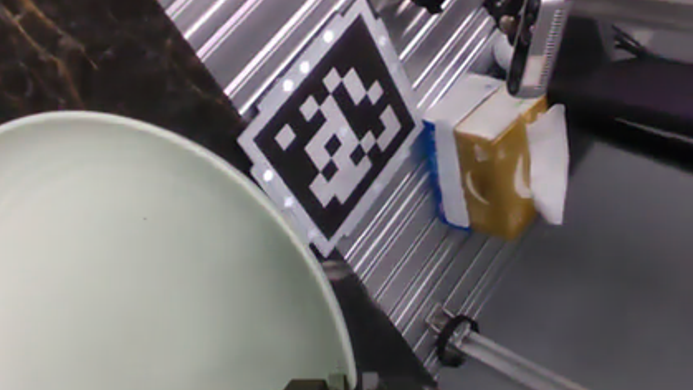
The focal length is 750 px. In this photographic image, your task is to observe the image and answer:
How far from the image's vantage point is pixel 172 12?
50.9 centimetres

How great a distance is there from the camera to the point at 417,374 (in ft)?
2.88

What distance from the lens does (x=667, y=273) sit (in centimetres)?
109.9

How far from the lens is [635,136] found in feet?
2.68

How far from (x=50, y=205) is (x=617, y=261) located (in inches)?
41.67

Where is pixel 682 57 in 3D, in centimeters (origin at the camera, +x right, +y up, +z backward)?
(43.9, 18.1, -96.6)

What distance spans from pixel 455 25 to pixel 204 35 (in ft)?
0.97

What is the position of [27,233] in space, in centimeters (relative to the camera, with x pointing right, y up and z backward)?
(-9.0, -1.1, -21.6)

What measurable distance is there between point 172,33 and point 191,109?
57mm

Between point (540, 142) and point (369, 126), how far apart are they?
177 mm

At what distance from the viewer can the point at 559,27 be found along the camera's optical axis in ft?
1.68

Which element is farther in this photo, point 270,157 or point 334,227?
point 334,227

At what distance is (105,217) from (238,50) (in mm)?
368

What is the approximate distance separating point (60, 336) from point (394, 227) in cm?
55.4

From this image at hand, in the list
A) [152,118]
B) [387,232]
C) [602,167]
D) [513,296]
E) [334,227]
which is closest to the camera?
[152,118]

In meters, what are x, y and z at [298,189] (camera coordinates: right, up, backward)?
(-0.041, 0.005, -0.636)

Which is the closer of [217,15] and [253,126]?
[217,15]

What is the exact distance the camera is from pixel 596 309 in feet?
3.62

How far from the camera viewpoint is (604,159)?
4.154ft

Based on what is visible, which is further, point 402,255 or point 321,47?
point 402,255

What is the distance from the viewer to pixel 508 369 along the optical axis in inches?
33.12

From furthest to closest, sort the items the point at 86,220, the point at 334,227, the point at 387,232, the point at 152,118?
1. the point at 387,232
2. the point at 334,227
3. the point at 152,118
4. the point at 86,220

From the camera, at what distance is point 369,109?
67.3 centimetres
